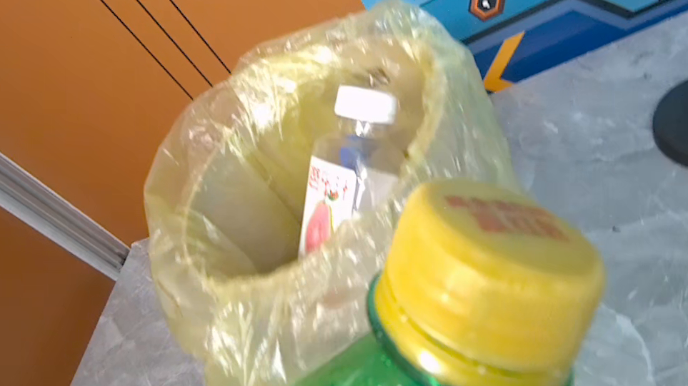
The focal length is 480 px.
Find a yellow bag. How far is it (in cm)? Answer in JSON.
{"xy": [263, 312], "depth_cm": 22.7}
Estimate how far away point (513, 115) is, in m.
0.603
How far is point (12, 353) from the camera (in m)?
0.694
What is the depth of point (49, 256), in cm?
78.6
